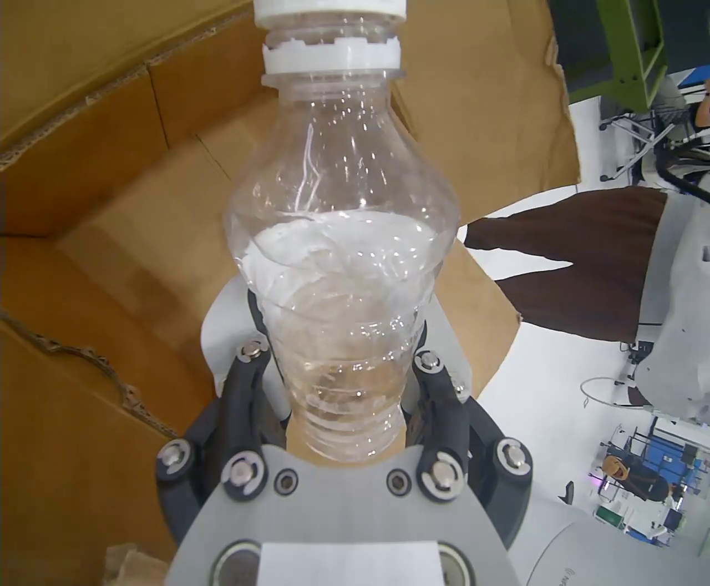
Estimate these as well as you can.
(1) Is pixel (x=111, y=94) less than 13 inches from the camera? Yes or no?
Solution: Yes.
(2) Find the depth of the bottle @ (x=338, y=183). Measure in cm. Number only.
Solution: 6.5
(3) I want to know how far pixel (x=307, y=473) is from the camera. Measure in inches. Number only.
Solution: 2.3
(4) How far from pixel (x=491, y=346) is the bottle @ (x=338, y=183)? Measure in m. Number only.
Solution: 0.256
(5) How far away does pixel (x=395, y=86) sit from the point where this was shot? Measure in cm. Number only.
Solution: 21.6
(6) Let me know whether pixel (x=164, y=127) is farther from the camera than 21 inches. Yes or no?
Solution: No.
